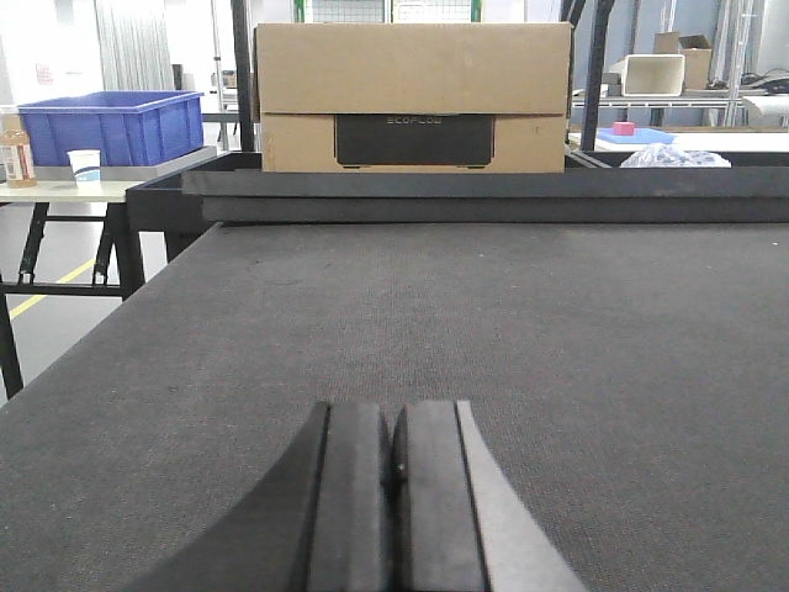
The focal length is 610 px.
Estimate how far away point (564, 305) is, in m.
0.606
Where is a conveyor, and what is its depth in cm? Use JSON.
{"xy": [519, 321], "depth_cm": 56.7}
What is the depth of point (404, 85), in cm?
89.5
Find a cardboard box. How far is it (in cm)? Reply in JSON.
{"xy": [412, 100], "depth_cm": 90.0}
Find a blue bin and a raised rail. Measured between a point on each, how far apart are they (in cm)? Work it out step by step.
Blue bin: pixel (111, 126), depth ~ 143.1 cm
Raised rail: pixel (493, 185), depth ~ 90.9 cm
Offset in the image plane ~ 82.0 cm
Depth offset = 143.1 - 90.9 = 52.2 cm
Total distance = sqrt(offset in the image plane**2 + depth offset**2) = sqrt(82.0**2 + 52.2**2) = 97.2 cm
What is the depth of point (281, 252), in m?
0.800
